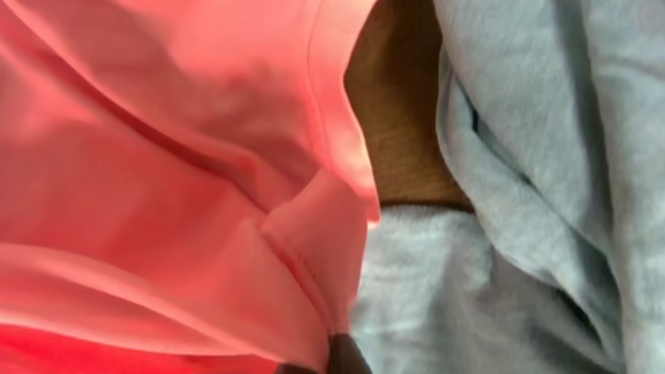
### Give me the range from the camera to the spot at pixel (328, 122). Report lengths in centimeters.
15.4 centimeters

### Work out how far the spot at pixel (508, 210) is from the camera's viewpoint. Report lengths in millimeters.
116 millimeters

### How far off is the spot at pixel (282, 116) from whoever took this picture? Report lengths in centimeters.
15.9 centimeters

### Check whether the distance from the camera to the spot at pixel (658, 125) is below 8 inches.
yes

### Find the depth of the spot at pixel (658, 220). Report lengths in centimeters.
9.5 centimeters

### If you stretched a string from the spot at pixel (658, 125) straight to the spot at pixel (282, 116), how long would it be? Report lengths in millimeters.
107 millimeters

